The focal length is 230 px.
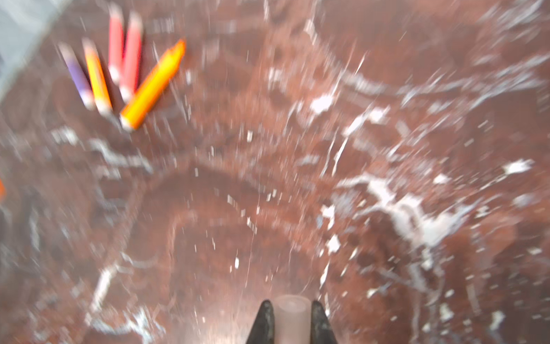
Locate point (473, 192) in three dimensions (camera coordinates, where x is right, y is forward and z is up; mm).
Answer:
(146, 164, -14)

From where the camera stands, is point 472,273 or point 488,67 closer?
point 472,273

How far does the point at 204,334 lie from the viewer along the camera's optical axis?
7.46 inches

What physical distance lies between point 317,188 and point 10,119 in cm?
48.8

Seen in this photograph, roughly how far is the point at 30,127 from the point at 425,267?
20.47 inches

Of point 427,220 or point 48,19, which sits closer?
point 427,220

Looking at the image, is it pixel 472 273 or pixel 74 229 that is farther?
pixel 74 229

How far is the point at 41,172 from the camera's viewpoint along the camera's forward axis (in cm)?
32.1

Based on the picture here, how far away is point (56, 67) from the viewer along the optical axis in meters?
0.40

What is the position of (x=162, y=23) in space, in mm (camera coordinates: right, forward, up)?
(-161, 354, 200)

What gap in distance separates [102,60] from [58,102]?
0.09 metres

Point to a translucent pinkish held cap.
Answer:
(290, 324)

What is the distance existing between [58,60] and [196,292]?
0.43 m

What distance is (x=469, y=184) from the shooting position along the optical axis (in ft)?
0.55

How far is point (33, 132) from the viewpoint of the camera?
358 mm

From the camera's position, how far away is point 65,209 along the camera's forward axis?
0.937ft

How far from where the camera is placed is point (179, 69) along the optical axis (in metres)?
0.31

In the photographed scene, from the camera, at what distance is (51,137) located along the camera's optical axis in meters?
0.34
